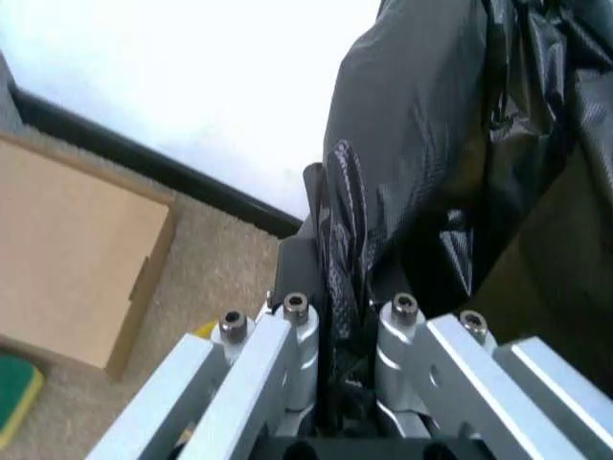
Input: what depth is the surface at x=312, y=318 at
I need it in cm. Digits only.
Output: 8.9
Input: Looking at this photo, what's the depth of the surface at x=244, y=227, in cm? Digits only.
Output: 56.1
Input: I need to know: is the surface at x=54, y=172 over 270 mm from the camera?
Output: Yes.
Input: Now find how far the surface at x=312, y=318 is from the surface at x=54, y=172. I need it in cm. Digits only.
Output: 58.3
